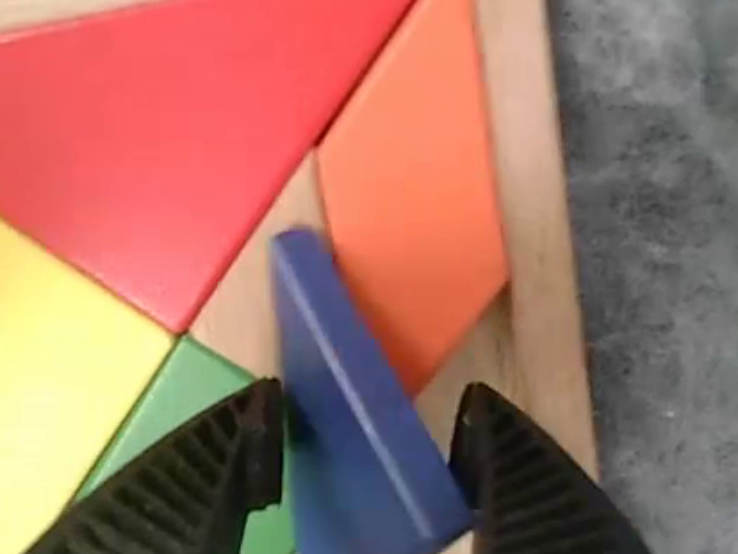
What is the depth value of the spot at pixel (200, 20)? Report lengths in centimeters. 12 cm
What's the distance to the spot at pixel (596, 8) from the camera position? Report lengths in centimeters. 12 cm
Distance between the dark blue triangle at (350, 424) and the spot at pixel (214, 326) please
Report lengths in centimeters. 3 cm
What's the camera's distance to the dark blue triangle at (350, 424)? Report lengths in centimeters. 11 cm
So how far away from us is the spot at pixel (685, 319) in this picture? Report lengths in centimeters. 13 cm
At what distance from the camera does the spot at pixel (542, 312) appear? Report lengths in centimeters. 13 cm
